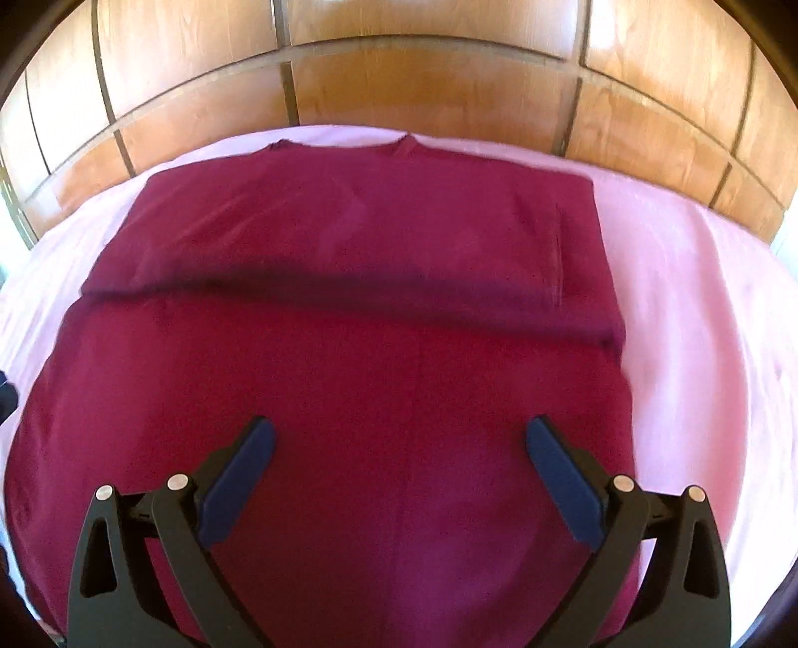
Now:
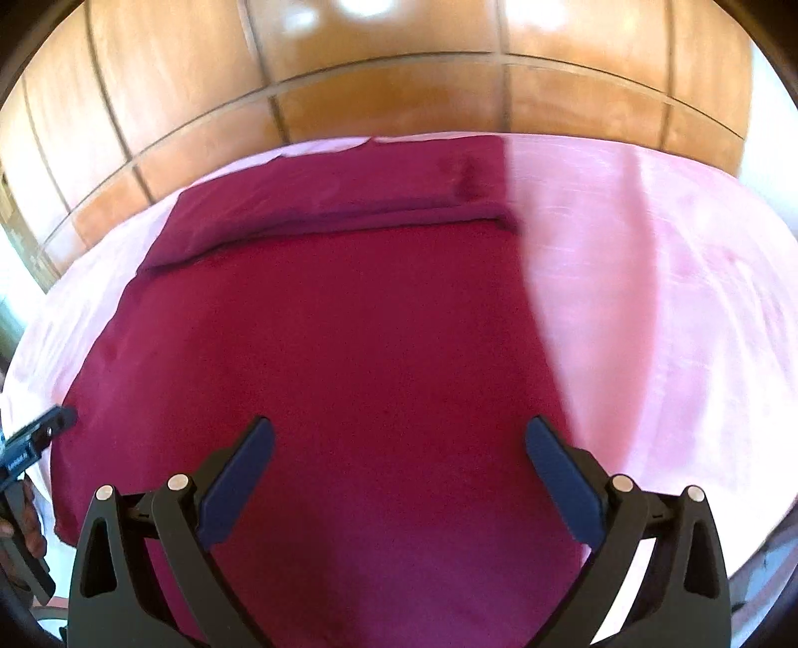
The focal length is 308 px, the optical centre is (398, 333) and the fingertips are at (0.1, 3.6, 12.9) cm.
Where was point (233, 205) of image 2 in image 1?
[198, 220]
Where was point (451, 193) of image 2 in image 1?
[550, 283]
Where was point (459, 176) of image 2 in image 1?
[556, 251]
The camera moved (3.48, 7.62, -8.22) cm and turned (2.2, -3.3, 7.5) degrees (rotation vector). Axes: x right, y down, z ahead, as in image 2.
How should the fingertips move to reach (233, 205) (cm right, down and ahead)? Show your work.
Match in image 1: (198, 220)
Lens distortion: too large to triangulate
Depth ≈ 25.1 cm
Right of the camera ≈ -16.2 cm
Down from the camera ≈ -12.6 cm
Offset = (right, down, depth) − fingertips = (-16.2, -12.6, 25.1) − (0.1, 3.6, 12.9) = (-16.3, -16.2, 12.2) cm
Between the fingers? no
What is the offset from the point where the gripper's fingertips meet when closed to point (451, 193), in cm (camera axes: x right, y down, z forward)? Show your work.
Match in image 1: (550, 283)
Lens distortion: large, but it has little effect on this depth
Corrected for the turn = (550, 283) rotated by (-2.2, 3.3, -7.5) degrees = (564, 273)
Parallax in x = 564 − 451 = 113 px
Pixels from centre = 564 − 398 = 166 px
Depth = (focal length × move right − pixels from centre × move ahead) / parallax = (308 × 3.48 − 166 × (-8.22)) / 113 = (1071.84 − (-1364.52)) / 113 = 2436.36 / 113 = 21.6 cm
Right of the camera ≈ 4.0 cm
Down from the camera ≈ -10.7 cm
Offset = (right, down, depth) − fingertips = (4.0, -10.7, 21.6) − (0.1, 3.6, 12.9) = (3.9, -14.3, 8.7) cm
Between the fingers? no
